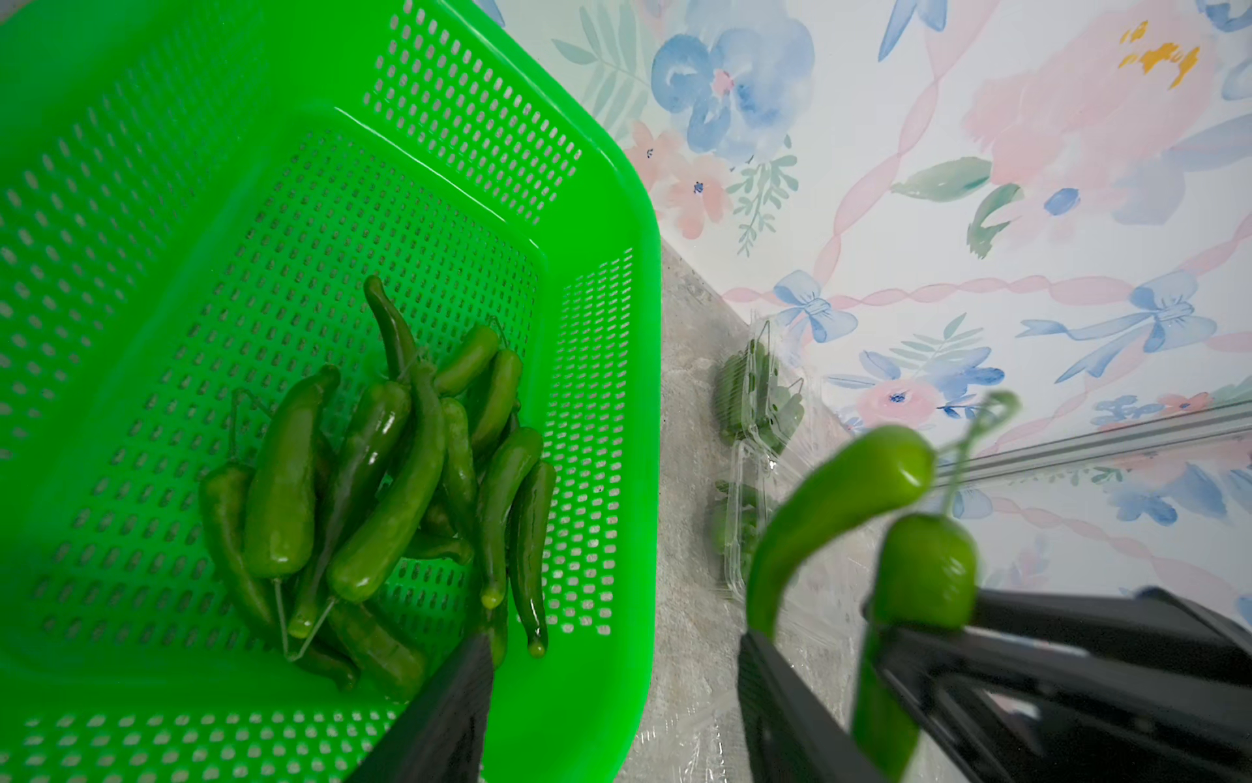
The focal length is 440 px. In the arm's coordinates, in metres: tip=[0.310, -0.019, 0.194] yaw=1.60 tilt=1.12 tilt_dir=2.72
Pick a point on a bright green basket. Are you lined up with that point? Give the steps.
Bright green basket: pixel (245, 153)
Going straight down, the gripper lands at: (398, 644)
Gap right in the image: about -0.120 m
Gap up in the image: about 0.217 m
Image right, in the arm's axes = (cos(yaw), sin(yaw)) = (cos(1.60), sin(1.60)) = (-0.029, 1.000)
Image up, in the arm's axes = (-sin(yaw), cos(yaw)) = (-1.000, -0.029)
Move = gap right * image right + gap up * image up = -0.120 * (-0.029, 1.000) + 0.217 * (-1.000, -0.029) = (-0.214, -0.126) m
Goal = tip + move = (0.310, -0.019) + (-0.214, -0.126) = (0.096, -0.145) m
Length of the move = sqrt((-0.214)^2 + (-0.126)^2) = 0.248 m
Lined up (within 0.02 m)? 0.248 >= 0.02, so no
